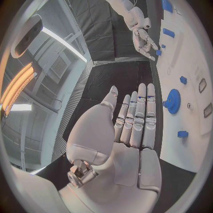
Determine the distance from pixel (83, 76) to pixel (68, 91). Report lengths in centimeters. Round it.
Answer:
62
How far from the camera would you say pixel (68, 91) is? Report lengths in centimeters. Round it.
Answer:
154
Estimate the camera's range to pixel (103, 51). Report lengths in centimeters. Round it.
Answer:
104
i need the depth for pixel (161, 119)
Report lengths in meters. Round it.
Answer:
0.19
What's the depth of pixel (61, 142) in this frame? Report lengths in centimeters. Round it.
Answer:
102
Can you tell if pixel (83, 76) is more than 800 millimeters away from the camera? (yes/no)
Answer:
Yes
